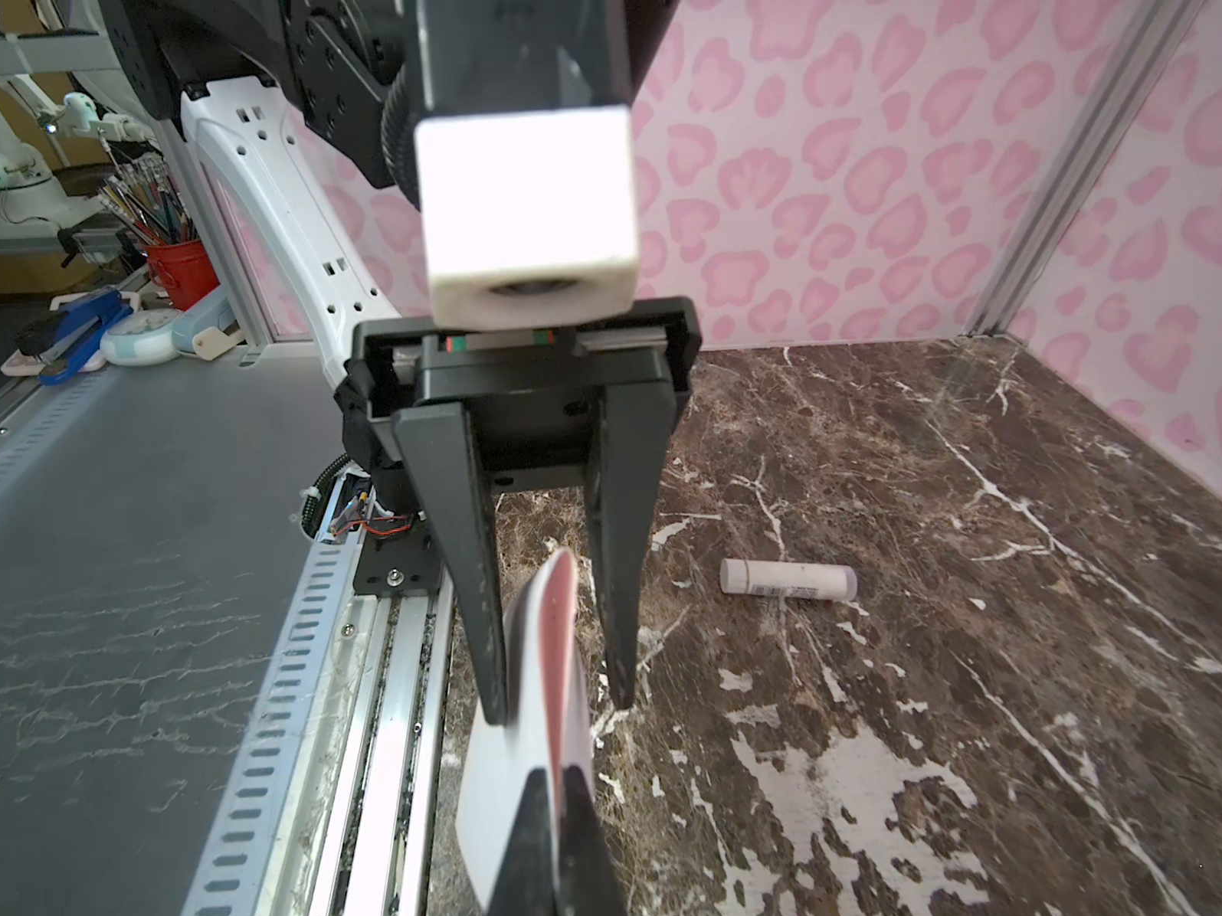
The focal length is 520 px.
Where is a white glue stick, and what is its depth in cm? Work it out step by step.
Pixel: (767, 579)
Endpoints: (720, 574), (856, 584)
Size in the image = sqrt((856 - 720)^2 + (584 - 574)^2) = 136 px
Actual size: about 10.2 cm
Distance from the camera = focal length * actual size / size in the image = 520 * 10.2 / 136 = 39.0 cm
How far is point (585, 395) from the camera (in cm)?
14.1
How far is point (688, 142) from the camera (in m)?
0.60
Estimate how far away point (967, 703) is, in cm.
35.1
